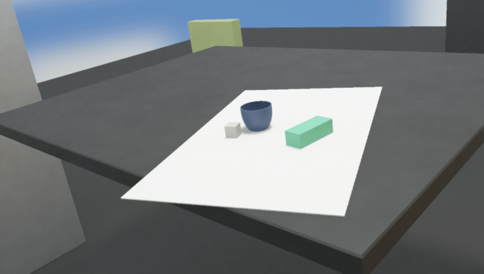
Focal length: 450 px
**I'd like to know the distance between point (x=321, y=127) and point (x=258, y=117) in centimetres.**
10.0 cm

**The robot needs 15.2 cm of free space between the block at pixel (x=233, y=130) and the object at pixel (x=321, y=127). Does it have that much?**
No

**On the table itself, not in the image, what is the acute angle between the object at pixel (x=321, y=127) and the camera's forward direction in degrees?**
52 degrees

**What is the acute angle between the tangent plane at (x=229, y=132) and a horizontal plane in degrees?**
90 degrees

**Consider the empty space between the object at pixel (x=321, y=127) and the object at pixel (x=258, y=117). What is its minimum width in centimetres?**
6.1 cm

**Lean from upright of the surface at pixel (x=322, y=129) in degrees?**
0 degrees

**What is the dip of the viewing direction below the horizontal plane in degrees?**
21 degrees

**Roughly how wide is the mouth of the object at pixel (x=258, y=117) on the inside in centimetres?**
4.7 cm

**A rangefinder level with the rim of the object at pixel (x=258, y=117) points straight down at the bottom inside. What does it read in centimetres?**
3.2 cm

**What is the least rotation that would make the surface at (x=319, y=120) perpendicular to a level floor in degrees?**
90 degrees

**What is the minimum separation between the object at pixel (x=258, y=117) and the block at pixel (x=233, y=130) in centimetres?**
0.7 cm

